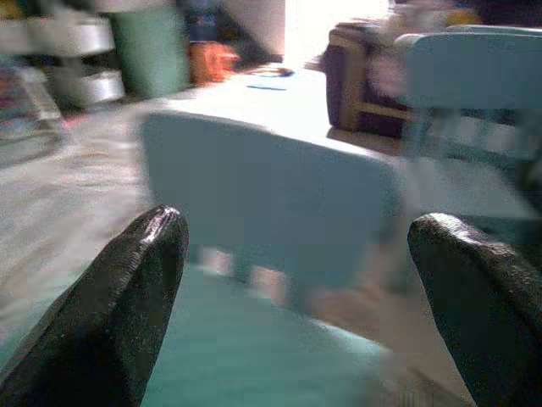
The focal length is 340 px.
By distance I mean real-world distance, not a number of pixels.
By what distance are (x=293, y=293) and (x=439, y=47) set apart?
0.80 metres

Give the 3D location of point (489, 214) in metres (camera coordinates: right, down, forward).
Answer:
(0.556, 0.047, 0.880)

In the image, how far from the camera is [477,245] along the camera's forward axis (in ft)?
0.25

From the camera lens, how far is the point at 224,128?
0.45 m

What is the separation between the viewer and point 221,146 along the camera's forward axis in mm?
461

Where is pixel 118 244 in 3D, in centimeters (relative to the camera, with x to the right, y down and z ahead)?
(-3.4, 1.0, 7.6)

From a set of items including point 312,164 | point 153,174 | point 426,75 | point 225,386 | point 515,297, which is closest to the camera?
point 515,297

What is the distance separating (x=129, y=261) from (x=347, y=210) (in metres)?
0.37

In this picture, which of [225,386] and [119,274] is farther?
[225,386]

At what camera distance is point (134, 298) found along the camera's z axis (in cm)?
6.7

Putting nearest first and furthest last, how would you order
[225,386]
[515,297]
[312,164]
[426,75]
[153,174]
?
[515,297]
[225,386]
[312,164]
[153,174]
[426,75]

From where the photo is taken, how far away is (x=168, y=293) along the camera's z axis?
88mm

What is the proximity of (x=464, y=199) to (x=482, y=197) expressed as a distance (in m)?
0.05

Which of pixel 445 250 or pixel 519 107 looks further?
pixel 519 107

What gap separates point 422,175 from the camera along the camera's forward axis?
3.395ft

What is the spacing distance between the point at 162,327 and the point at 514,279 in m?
0.08

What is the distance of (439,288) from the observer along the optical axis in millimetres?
88

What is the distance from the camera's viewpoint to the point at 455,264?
0.264ft

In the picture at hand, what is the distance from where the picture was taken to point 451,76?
3.127ft

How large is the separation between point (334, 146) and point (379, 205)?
8.6 cm

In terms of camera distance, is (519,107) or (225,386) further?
(519,107)

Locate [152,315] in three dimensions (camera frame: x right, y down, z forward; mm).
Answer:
(-26, 26, 77)
